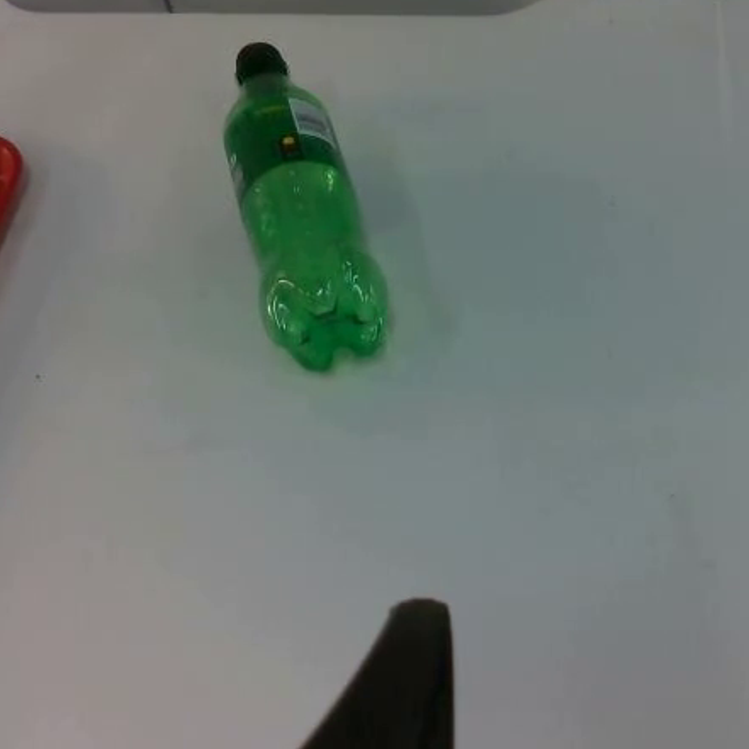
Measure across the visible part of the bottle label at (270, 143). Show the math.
Physical size ≈ 5.5 cm
Edge pixels: (228, 156), (330, 127)
Size in pixels = √((330 - 228)² + (156 - 127)²) = 106 px
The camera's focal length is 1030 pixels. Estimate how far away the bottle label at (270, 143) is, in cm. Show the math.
Depth = focal length · physical size / size in pixels = 1030 · 5.5 / 106 = 53.4 cm
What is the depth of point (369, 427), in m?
0.493
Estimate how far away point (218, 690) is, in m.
0.413
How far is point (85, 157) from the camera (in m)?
0.636
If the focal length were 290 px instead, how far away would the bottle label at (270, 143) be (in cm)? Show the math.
Depth = focal length · physical size / size in pixels = 290 · 5.5 / 106 = 15.0 cm
